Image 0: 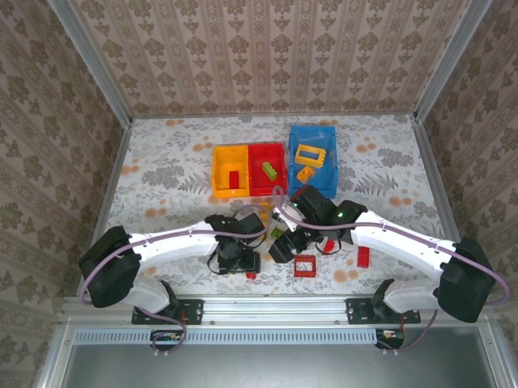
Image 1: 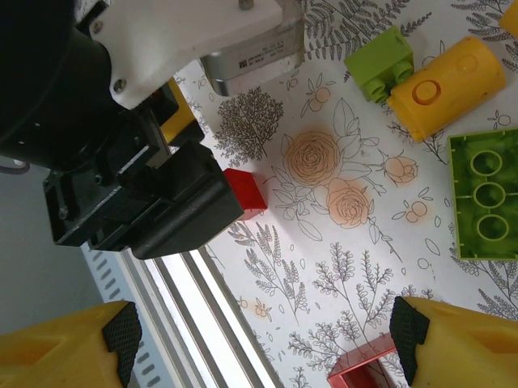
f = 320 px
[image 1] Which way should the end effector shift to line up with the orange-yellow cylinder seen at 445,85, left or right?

Right

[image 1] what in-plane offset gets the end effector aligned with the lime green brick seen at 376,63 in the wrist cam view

Right: 6.3 cm, up: 6.4 cm

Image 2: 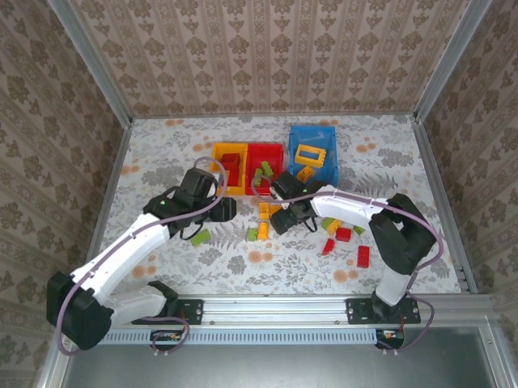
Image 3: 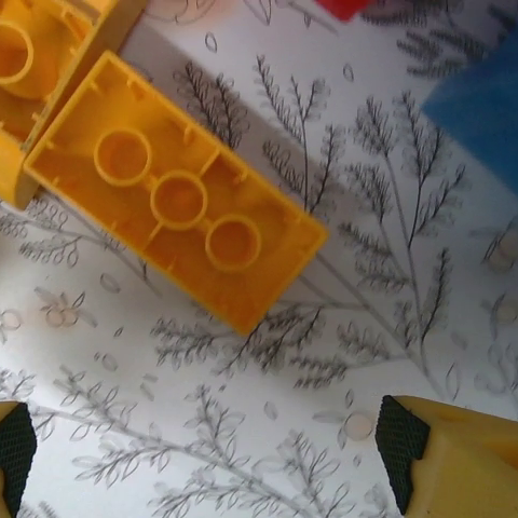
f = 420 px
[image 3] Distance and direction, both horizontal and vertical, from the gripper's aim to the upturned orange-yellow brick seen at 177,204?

Left: 0.6 cm, up: 4.1 cm

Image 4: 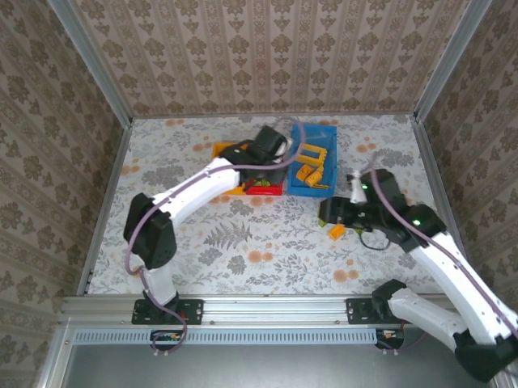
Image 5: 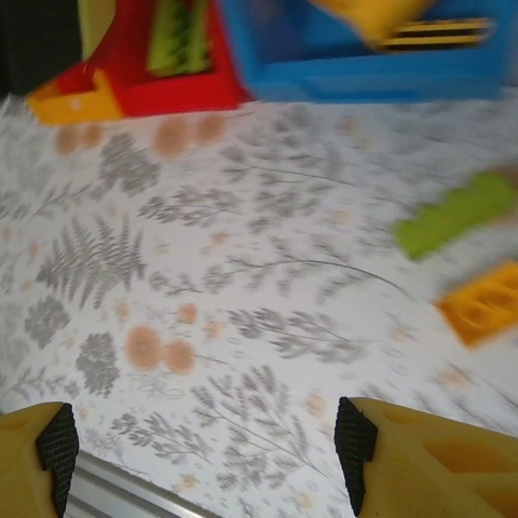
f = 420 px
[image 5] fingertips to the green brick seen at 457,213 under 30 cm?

Yes

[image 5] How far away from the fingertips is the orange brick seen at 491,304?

Roughly 21.4 cm

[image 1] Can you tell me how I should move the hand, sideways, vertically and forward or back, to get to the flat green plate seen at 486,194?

Right: 11.2 cm, up: 0.5 cm, forward: 7.2 cm

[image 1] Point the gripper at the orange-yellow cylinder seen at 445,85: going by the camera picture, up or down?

Up

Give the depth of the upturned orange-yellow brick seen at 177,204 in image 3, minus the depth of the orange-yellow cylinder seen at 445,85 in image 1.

-5.9 cm

